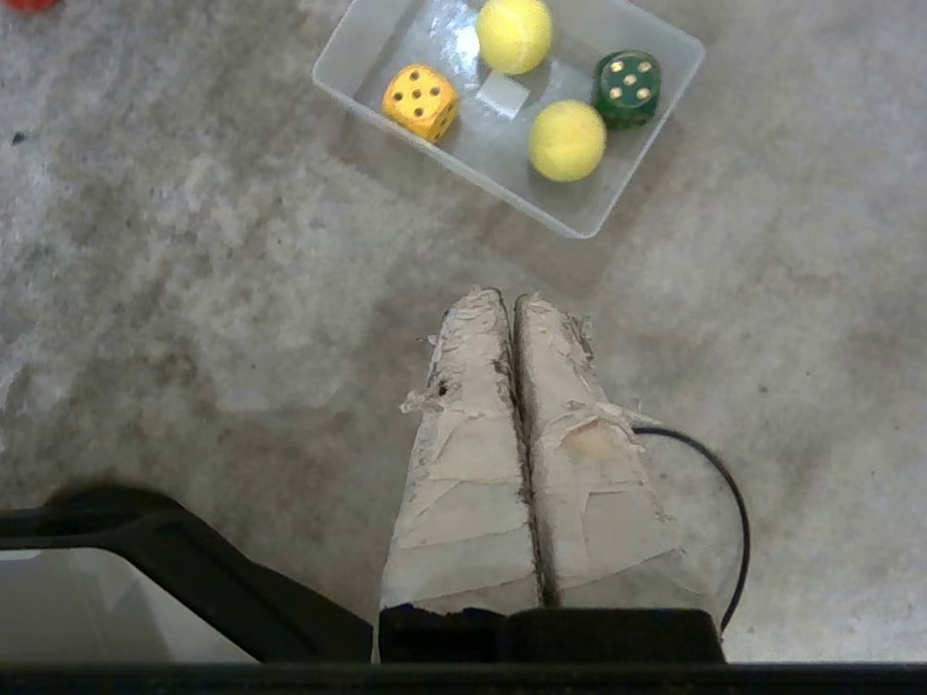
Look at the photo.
What gripper opening do I need for the yellow die near x=420, y=95 (centimeters)? Answer in JSON. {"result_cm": 5.9}
Is the dark green die near x=627, y=70 more than 3 cm wide, edge to edge? Answer in JSON. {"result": true}
how far away is the dark green die near x=627, y=70 from the camera in this shot
Give it in centimeters. Answer in JSON. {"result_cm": 50.4}
how far between the yellow die near x=420, y=95 and the dark green die near x=627, y=70
Give it in centimeters. Answer in JSON. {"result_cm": 17.1}
The tennis ball near x=527, y=27 — depth (centimeters)? Answer in JSON. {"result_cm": 50.4}
